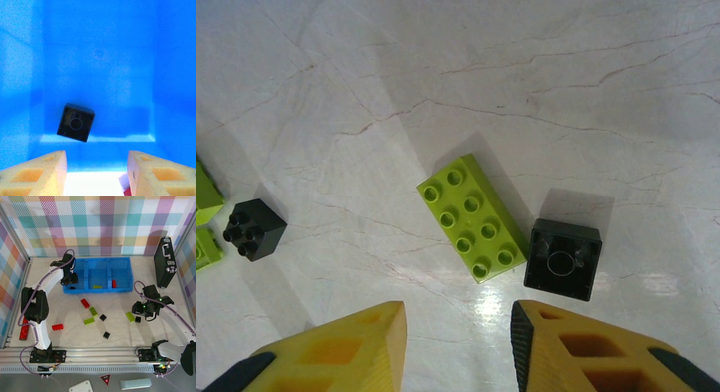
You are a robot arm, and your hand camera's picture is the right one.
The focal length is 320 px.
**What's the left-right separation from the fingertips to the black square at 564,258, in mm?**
51mm right.

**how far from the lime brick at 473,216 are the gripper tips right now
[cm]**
About 8.0cm.

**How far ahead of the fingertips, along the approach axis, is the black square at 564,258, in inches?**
About 2.3in.

